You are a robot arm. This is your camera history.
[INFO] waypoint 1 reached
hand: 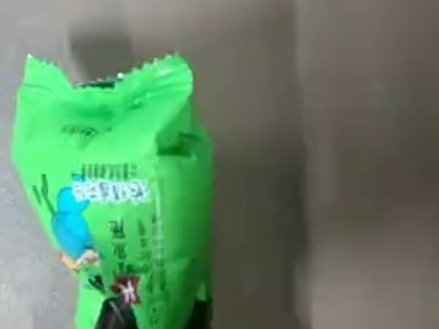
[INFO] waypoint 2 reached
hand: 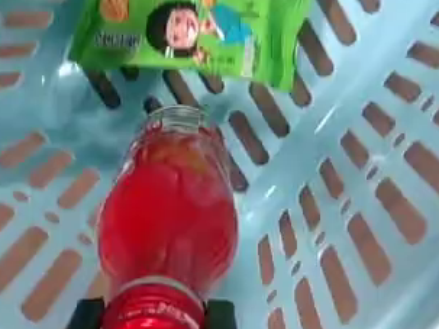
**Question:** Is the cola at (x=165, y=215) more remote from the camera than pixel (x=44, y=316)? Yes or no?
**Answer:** No

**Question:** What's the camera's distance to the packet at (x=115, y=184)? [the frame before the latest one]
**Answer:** Depth: 111 millimetres.

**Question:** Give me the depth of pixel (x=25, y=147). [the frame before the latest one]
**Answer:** Depth: 121 millimetres.

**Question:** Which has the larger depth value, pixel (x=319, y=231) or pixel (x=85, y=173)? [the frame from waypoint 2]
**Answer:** It's pixel (x=85, y=173).

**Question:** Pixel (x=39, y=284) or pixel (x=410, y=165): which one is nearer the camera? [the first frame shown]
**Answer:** Pixel (x=410, y=165) is closest.

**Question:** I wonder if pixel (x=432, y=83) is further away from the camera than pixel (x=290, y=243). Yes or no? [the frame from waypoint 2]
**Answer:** No

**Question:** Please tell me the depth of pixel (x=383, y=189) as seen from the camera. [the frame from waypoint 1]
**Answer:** 164 millimetres.

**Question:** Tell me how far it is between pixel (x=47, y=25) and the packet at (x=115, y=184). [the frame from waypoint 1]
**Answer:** They're about 75 millimetres apart.

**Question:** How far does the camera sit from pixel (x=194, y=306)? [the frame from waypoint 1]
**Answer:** Around 143 millimetres.

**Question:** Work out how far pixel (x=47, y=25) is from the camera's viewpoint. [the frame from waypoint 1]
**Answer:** Pixel (x=47, y=25) sits about 162 millimetres away.

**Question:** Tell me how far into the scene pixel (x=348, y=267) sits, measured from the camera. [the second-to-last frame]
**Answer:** 171 millimetres from the camera.

